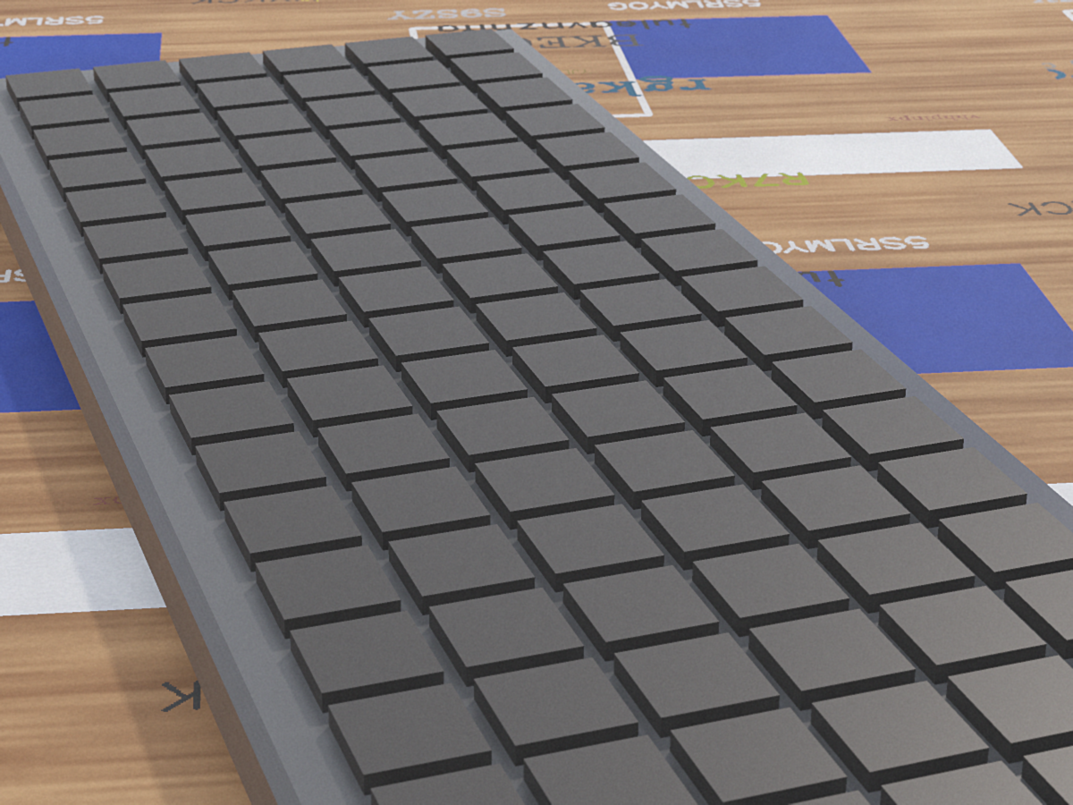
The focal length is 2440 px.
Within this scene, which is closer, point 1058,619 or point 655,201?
point 1058,619

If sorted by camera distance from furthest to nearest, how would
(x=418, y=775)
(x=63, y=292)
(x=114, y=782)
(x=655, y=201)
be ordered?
(x=655, y=201) → (x=63, y=292) → (x=114, y=782) → (x=418, y=775)

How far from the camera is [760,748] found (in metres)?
0.294

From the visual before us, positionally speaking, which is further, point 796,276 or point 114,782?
point 796,276

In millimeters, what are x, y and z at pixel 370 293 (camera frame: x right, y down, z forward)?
(-29, -19, 420)

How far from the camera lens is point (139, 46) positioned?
604 millimetres

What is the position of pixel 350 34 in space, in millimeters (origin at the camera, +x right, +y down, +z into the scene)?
(-47, -93, 615)

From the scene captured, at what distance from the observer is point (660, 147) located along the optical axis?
0.540 meters

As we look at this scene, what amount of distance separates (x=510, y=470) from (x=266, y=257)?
0.309 ft

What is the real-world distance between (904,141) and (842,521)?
21.5 cm

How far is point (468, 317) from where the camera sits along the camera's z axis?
41.9cm

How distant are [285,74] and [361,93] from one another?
2.2 cm

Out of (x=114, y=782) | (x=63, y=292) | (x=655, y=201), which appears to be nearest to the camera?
(x=114, y=782)

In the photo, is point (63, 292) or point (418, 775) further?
point (63, 292)

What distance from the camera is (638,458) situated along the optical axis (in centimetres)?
36.4

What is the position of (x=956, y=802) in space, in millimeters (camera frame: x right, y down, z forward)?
(49, 47, 284)

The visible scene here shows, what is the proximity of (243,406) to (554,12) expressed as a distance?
0.278m

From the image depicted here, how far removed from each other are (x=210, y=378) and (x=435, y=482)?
51mm

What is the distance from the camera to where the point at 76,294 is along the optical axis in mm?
427

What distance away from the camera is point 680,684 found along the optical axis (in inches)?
12.10

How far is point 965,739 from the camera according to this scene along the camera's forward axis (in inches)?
11.67

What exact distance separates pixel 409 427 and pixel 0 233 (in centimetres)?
15.2

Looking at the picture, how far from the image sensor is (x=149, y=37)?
2.007 feet
